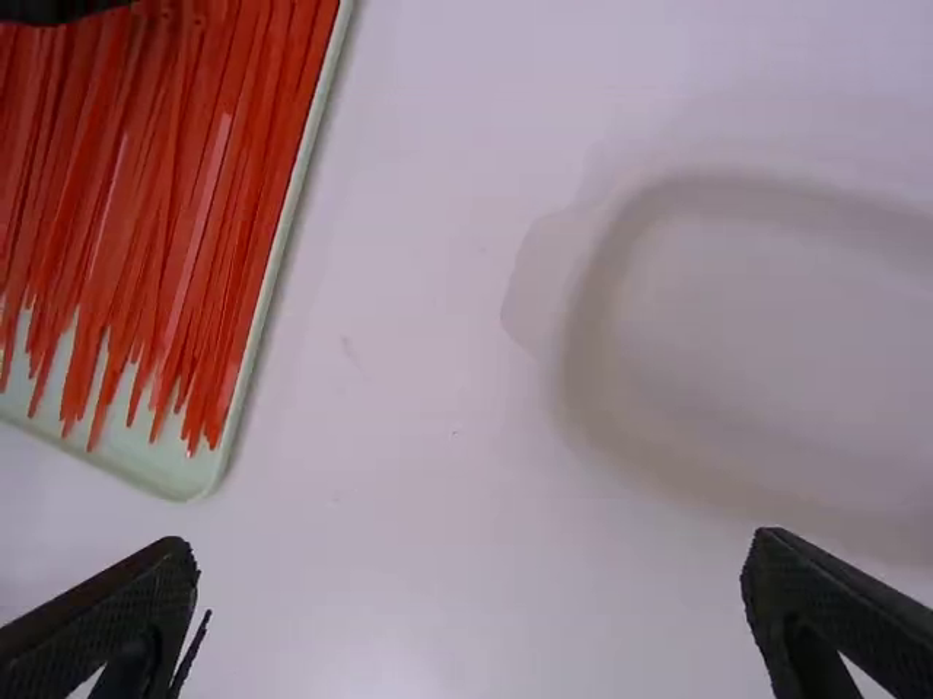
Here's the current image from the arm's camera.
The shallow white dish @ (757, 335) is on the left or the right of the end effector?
right
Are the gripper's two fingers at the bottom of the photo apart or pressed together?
The two fingers are apart.
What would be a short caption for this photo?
Gripper above a tray of thin red strips
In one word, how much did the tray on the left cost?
Unknown
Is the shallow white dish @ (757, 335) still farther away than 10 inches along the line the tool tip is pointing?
No.
